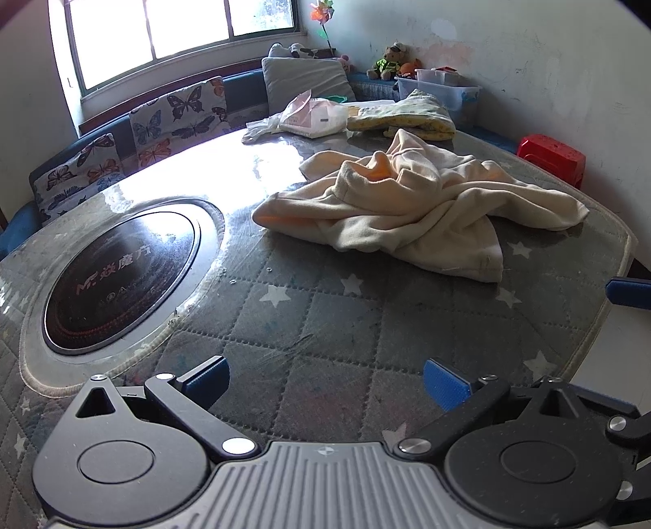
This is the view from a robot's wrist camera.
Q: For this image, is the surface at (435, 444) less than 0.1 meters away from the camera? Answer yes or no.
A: Yes
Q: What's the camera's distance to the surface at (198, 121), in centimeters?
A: 149.6 centimeters
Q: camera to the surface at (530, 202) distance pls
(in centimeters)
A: 26.5 centimeters
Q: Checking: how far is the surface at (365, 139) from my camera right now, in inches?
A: 18.3 inches
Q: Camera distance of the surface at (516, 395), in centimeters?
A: 8.3 centimeters
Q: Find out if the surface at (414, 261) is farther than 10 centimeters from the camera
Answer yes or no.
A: Yes
